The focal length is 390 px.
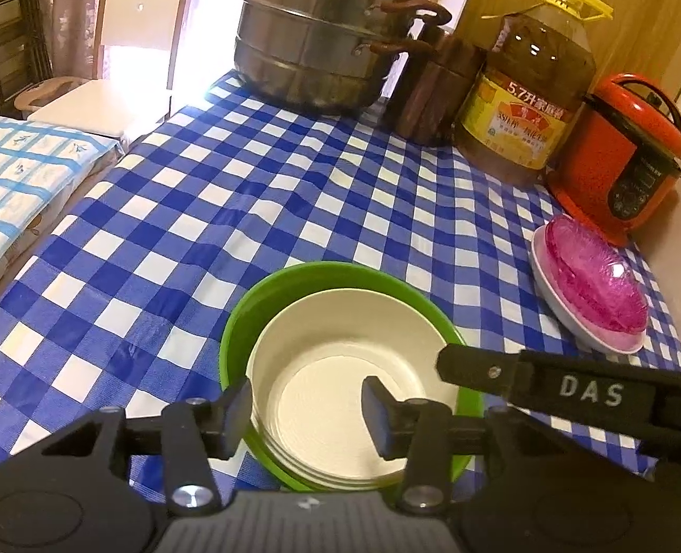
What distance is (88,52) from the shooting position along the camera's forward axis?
4.631 feet

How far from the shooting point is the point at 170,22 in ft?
3.503

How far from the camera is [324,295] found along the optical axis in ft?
0.769

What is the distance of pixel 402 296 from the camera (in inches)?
9.95

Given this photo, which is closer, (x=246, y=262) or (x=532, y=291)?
(x=246, y=262)

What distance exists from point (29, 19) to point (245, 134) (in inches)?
79.86

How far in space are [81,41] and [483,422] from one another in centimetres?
219.6

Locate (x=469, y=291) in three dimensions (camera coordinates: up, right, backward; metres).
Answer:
(-0.015, 0.135, -0.395)

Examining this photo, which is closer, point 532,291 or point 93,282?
point 93,282

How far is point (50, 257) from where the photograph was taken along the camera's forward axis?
0.855 ft

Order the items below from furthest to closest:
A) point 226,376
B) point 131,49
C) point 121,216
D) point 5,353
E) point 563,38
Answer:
point 131,49 → point 563,38 → point 121,216 → point 5,353 → point 226,376

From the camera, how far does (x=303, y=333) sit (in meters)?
0.235

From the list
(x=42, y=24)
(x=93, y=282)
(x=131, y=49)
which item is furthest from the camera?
(x=42, y=24)

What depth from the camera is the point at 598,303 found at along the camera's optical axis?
36.7 centimetres

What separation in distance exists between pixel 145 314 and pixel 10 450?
0.142m

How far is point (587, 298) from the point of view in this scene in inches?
14.39

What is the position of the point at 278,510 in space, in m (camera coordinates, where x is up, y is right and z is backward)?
(-0.038, -0.009, -0.056)

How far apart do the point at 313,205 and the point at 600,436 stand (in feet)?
1.274

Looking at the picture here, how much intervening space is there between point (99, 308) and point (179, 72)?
1.319m

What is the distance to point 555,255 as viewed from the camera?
392 millimetres

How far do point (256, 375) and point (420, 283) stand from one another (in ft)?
0.759

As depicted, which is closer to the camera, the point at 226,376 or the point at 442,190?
the point at 226,376

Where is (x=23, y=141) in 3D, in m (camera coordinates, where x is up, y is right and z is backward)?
(0.376, -0.837, -0.750)
